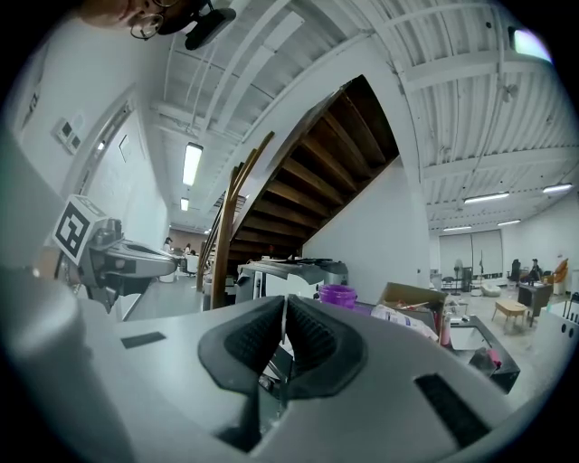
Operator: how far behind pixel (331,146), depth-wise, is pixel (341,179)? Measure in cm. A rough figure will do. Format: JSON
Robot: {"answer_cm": 33}
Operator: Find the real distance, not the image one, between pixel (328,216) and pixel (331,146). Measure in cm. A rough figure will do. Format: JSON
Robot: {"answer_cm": 106}
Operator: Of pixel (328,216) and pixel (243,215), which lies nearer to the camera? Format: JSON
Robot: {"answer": "pixel (243,215)"}
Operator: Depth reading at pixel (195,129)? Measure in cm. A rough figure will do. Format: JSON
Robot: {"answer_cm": 114}
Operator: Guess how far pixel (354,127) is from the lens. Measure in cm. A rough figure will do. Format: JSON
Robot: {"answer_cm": 111}
